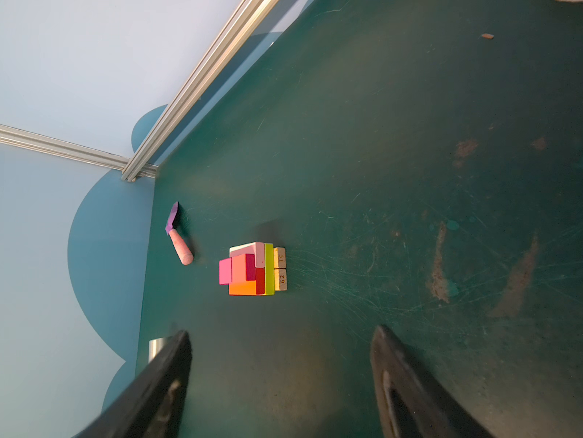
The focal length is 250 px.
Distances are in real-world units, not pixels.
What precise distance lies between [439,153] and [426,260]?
0.284 ft

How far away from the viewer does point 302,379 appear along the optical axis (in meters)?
0.291

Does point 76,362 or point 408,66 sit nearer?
point 408,66

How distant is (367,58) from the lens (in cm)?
27.9

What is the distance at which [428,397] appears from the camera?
0.224ft

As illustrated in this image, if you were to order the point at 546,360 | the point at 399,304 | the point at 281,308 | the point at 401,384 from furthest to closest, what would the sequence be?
1. the point at 281,308
2. the point at 399,304
3. the point at 546,360
4. the point at 401,384

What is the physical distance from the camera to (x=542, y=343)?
0.556 ft

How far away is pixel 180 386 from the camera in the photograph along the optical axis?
9.0 cm

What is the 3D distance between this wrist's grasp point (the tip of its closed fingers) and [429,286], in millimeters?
168

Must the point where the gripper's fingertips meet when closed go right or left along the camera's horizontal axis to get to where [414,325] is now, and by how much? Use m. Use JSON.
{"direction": "right", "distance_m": 0.109}

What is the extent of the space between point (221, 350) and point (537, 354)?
379 millimetres

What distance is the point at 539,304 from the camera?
172mm

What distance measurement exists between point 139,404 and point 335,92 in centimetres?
32.4

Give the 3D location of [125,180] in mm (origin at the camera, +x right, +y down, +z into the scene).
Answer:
(-553, -122, 775)

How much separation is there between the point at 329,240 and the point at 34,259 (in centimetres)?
79.4

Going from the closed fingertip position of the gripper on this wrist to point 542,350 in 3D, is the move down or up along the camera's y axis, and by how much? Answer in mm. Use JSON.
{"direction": "down", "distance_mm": 32}

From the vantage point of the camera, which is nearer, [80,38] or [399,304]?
[399,304]

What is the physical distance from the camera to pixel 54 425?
597mm

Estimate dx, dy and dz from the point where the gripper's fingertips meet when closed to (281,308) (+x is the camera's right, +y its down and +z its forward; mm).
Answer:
(-7, 64, 231)

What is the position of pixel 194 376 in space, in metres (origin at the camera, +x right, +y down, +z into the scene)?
(-0.180, 0.268, 0.459)

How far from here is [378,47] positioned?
270 millimetres

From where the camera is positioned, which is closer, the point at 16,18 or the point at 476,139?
the point at 476,139

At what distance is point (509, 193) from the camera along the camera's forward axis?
186 mm

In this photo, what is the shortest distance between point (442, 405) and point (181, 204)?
0.649m

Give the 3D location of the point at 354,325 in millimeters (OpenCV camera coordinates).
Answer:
(61, 97, 256)

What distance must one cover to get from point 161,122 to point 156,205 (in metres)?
0.324

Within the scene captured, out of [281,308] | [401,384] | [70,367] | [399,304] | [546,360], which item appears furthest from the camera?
[70,367]
